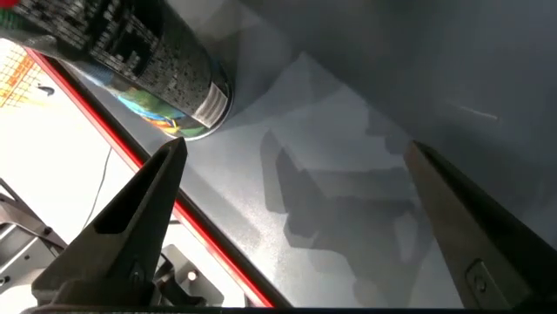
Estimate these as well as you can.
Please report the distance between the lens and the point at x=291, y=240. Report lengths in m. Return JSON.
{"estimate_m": 0.214}
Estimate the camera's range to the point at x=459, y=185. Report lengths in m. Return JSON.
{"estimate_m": 0.093}
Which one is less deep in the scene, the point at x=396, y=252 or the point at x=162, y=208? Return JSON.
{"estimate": "point at x=162, y=208"}
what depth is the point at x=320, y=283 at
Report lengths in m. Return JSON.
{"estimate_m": 0.207}
